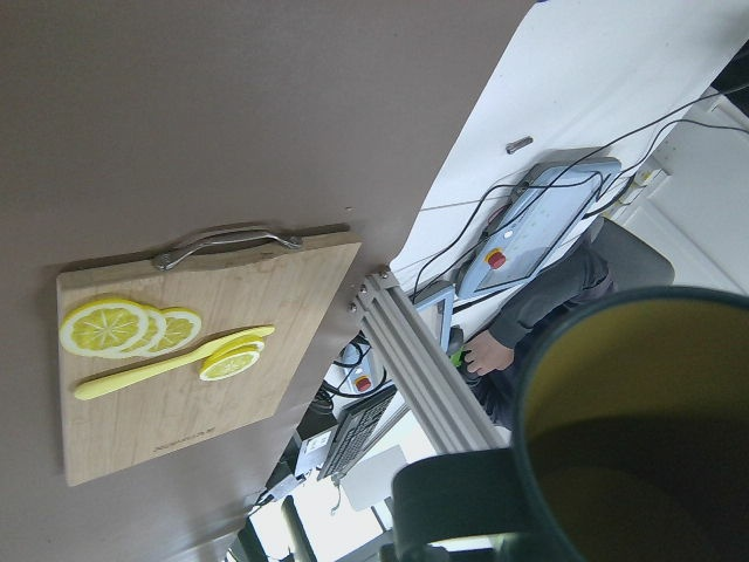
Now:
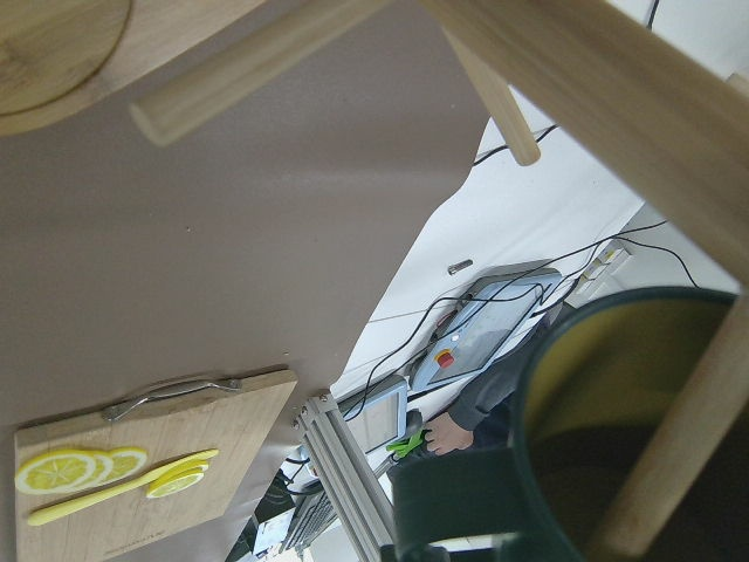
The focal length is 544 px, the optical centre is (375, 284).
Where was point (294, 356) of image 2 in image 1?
[357, 214]
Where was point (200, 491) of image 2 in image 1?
[253, 380]
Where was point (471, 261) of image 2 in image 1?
[530, 139]
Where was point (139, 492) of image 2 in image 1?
[191, 373]
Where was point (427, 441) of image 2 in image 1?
[467, 363]
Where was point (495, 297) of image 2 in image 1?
[555, 183]
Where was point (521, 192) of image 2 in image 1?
[592, 49]
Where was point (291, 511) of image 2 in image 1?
[333, 430]
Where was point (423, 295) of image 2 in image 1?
[478, 180]
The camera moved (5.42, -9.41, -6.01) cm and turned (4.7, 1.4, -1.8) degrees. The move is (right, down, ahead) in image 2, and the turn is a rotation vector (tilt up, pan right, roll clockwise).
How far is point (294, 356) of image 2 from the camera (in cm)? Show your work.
Match in image 1: (357, 214)
Lens distortion: small
Corrected for the turn = (357, 214) rotated by (-4.7, -1.4, 1.8) degrees = (345, 258)
Parallax in y = 258 - 356 = -98 px
Pixels from centre = 258 - 284 = -26 px
Depth = (focal length × move down - pixels from centre × move ahead) / parallax = (544 × (-9.41) - (-26) × (-6.01)) / (-98) = (-5119.04 - 156.26) / (-98) = -5275.3 / (-98) = 53.8 cm
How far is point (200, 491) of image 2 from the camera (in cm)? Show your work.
Match in image 1: (253, 380)
Lens distortion: small
Corrected for the turn = (253, 380) rotated by (-4.7, -1.4, 1.8) degrees = (233, 423)
Parallax in y = 423 - 491 = -68 px
Pixels from centre = 423 - 284 = 139 px
Depth = (focal length × move down - pixels from centre × move ahead) / parallax = (544 × (-9.41) - 139 × (-6.01)) / (-68) = (-5119.04 - (-835.39)) / (-68) = -4283.65 / (-68) = 63.0 cm
